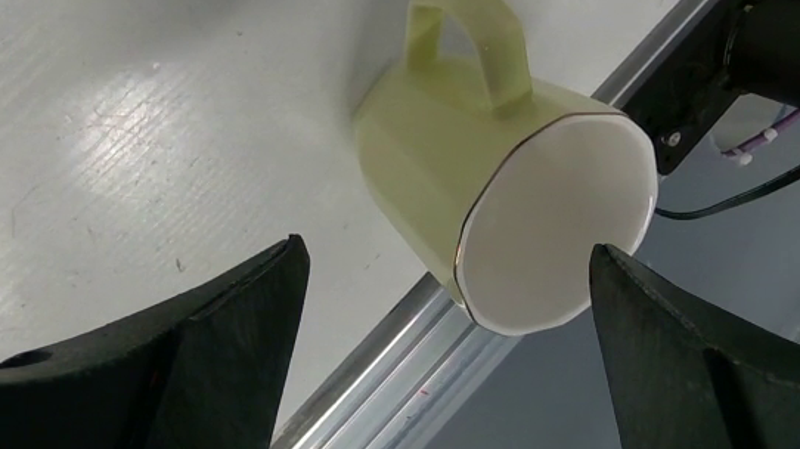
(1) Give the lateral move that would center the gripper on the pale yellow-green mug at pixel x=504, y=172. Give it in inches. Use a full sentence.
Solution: The horizontal offset in the image from the tool tip to the pale yellow-green mug at pixel x=504, y=172 is 0.6 in right.
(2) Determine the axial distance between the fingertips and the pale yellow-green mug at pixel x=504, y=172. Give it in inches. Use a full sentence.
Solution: Only counting the approach direction, the pale yellow-green mug at pixel x=504, y=172 is forward of the fingertip plane by 1.1 in.
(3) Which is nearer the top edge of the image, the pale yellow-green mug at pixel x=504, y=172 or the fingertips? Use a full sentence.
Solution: The pale yellow-green mug at pixel x=504, y=172 is closer to the top edge than the fingertips.
